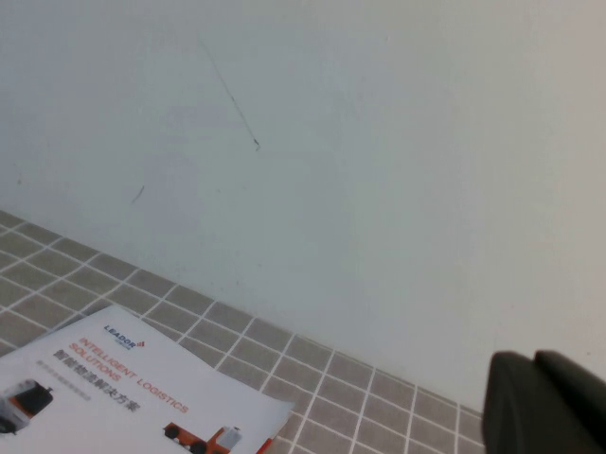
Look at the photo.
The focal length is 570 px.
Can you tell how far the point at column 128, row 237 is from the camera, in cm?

Roughly 62.5 centimetres.

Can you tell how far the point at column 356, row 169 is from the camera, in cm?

Roughly 53.0 centimetres.

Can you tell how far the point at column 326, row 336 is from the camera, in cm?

Roughly 61.6 centimetres.

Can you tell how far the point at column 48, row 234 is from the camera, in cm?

Roughly 63.2 centimetres.

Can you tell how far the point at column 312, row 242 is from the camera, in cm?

Roughly 57.3 centimetres.

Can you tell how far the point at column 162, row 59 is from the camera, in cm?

Roughly 54.0 centimetres.

